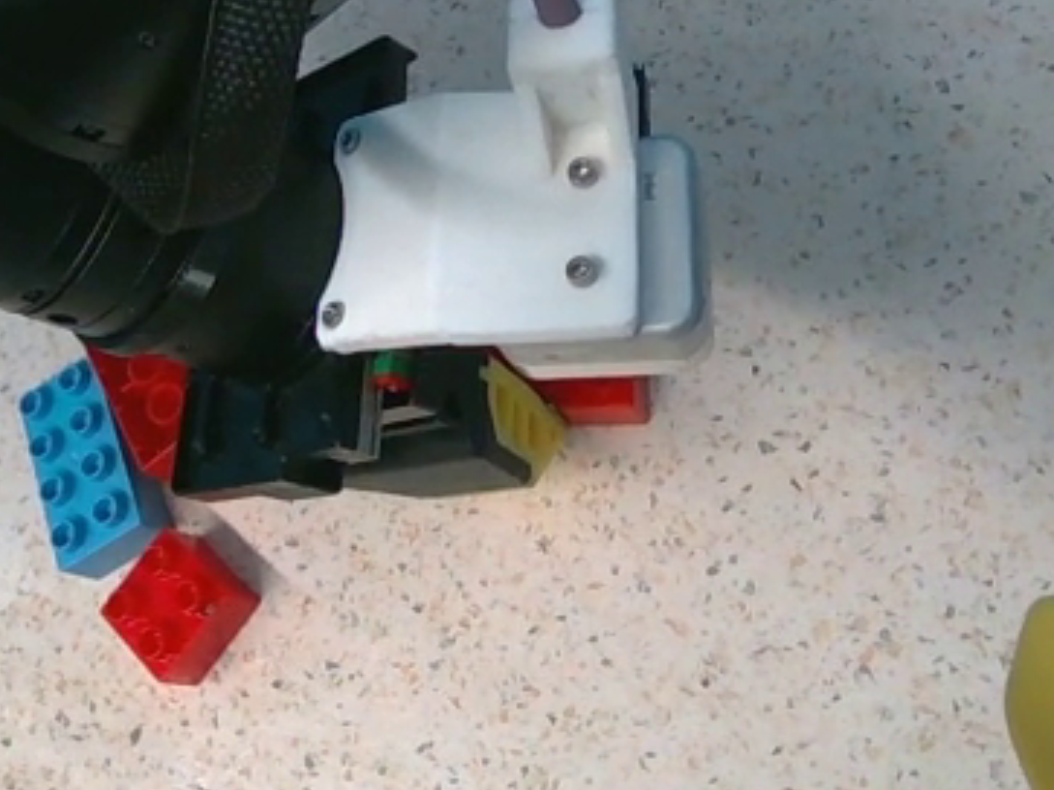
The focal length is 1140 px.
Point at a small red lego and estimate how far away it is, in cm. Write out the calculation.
Position in the image: (181, 605)
Endpoints: (139, 655), (219, 562)
Apparent size = √((219 - 139)² + (655 - 562)²) = 123 px
Real size ≈ 3.3 cm
Distance = focal length · real size / apparent size = 1140 · 3.3 / 123 = 30.6 cm
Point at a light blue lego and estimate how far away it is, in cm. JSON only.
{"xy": [105, 512], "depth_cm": 34.4}
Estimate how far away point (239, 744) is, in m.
0.321
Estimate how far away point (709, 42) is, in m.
0.352
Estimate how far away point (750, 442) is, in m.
0.300
